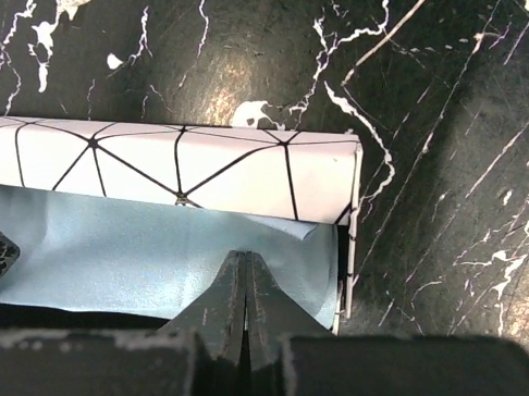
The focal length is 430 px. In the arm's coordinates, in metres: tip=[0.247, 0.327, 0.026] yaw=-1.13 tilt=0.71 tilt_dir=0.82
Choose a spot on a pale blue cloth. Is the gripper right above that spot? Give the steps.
Pale blue cloth: at (101, 255)
Spot straight below the gripper: (256, 252)
Offset right in the image ≈ -0.054 m
Offset up in the image ≈ 0.000 m
Image right, in the arm's axes = (cos(yaw), sin(yaw)) = (cos(-1.13), sin(-1.13)) = (0.427, -0.904)
Image up, in the arm's axes = (-sin(yaw), cos(yaw)) = (0.904, 0.427)
Move = offset right × image right + offset up × image up = -0.054 × (0.427, -0.904) + 0.000 × (0.904, 0.427) = (-0.023, 0.049) m
New position = tip + move = (0.247, 0.327) + (-0.023, 0.049) = (0.224, 0.376) m
Distance to move = √((-0.023)² + 0.049²) = 0.054 m
Lined up (within 0.02 m)? 0.054 ≥ 0.02, so no
